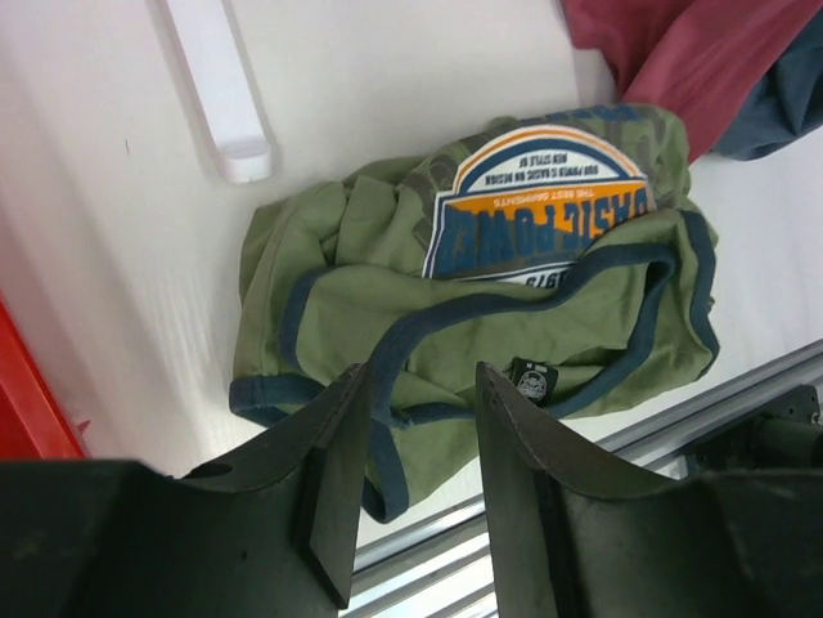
Where would you grab the green cloth at pixel (547, 247), its right or left side, to pull it in toward the middle of the image? Left.
A vertical line starts at the photo's centre and slides sideways. To cross the green cloth at pixel (547, 247) before reaching a side edge, which way should it slide, right or left? Right.
